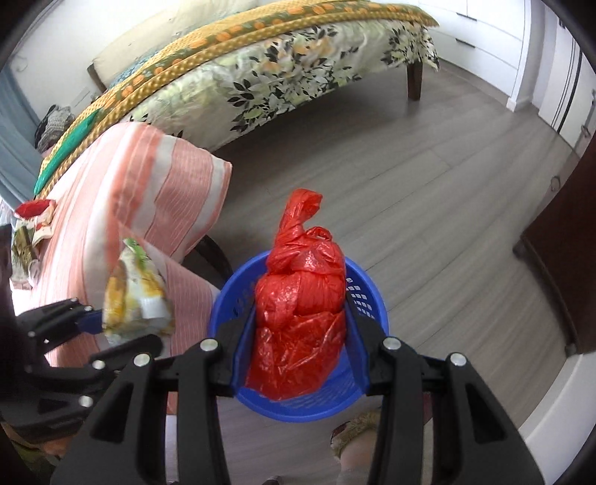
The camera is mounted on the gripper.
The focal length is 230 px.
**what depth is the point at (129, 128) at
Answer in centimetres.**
27.5

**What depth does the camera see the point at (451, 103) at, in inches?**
31.3

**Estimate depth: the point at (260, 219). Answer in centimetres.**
70.8

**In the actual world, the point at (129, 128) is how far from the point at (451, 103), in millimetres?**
1297

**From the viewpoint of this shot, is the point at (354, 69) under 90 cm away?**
yep

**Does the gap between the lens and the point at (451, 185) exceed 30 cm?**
yep

